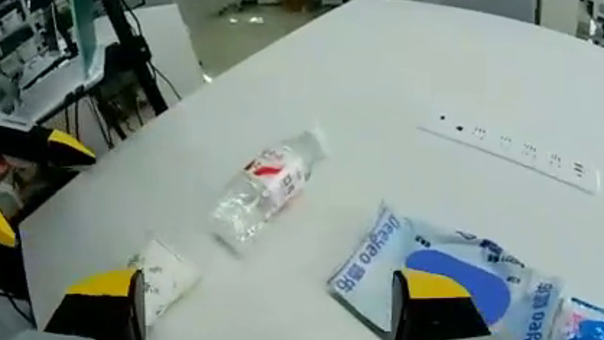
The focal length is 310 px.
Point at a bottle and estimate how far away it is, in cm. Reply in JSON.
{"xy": [272, 178], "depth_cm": 31.7}
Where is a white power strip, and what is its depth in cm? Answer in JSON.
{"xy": [520, 146], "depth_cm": 29.9}
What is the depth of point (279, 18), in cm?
341.0
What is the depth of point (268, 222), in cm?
33.5
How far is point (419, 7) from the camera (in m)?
0.774
